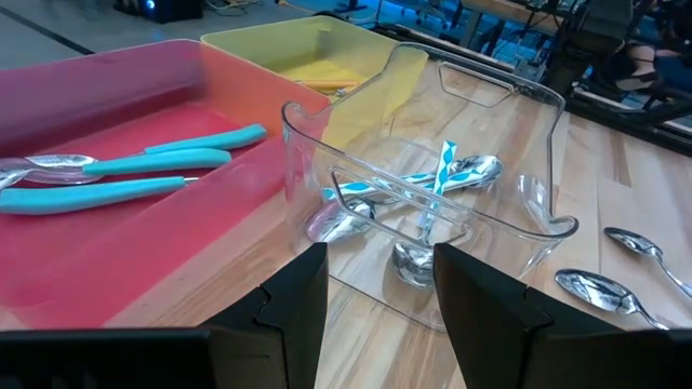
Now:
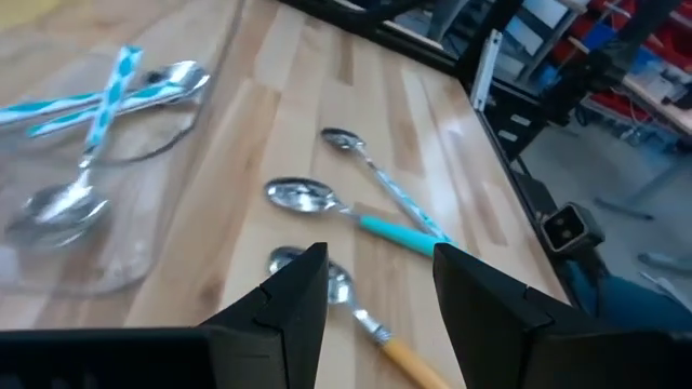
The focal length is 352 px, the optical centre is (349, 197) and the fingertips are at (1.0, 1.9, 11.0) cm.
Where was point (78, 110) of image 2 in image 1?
[419, 185]
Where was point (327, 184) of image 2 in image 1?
[622, 284]
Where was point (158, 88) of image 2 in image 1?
[466, 174]
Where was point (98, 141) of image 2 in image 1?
[437, 208]
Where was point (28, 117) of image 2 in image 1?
[394, 185]
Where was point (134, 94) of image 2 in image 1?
[451, 177]
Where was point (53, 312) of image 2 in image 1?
[413, 335]
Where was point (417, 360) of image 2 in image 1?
out of view
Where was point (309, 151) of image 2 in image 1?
[596, 248]
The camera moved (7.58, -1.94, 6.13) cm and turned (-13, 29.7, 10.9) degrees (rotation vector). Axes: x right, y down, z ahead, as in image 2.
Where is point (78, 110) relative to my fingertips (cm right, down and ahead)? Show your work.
Same point in image 1: (419, 185)
Lens distortion: small
Corrected for the turn = (419, 185) rotated by (13, -29.7, -10.9) degrees = (219, 104)
Parallax in x = 219 − 78 = 141 px
Pixels from centre = 219 − 349 = -130 px
Depth = (focal length × move right − pixels from centre × move ahead) / parallax = (352 × 7.58 − (-130) × 6.13) / 141 = (2668.16 − (-796.9)) / 141 = 3465.06 / 141 = 24.6 cm
Right of the camera ≈ -19.3 cm
Down from the camera ≈ -6.2 cm
From the fingertips = (right, down, depth) − fingertips = (-19.3, -6.2, 24.6) − (1.0, 1.9, 11.0) = (-20.3, -8.1, 13.6) cm
If I closed now, would that point be between the fingertips? no
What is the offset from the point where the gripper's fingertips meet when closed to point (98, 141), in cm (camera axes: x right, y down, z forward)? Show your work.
Same point in image 1: (437, 208)
Lens distortion: small
Corrected for the turn = (437, 208) rotated by (13, -29.7, -10.9) degrees = (243, 126)
Parallax in x = 243 − 98 = 145 px
Pixels from centre = 243 − 349 = -106 px
Depth = (focal length × move right − pixels from centre × move ahead) / parallax = (352 × 7.58 − (-106) × 6.13) / 145 = (2668.16 − (-649.78)) / 145 = 3317.94 / 145 = 22.9 cm
Right of the camera ≈ -16.6 cm
Down from the camera ≈ -3.8 cm
From the fingertips = (right, down, depth) − fingertips = (-16.6, -3.8, 22.9) − (1.0, 1.9, 11.0) = (-17.6, -5.7, 11.9) cm
If I closed now, would that point be between the fingertips? no
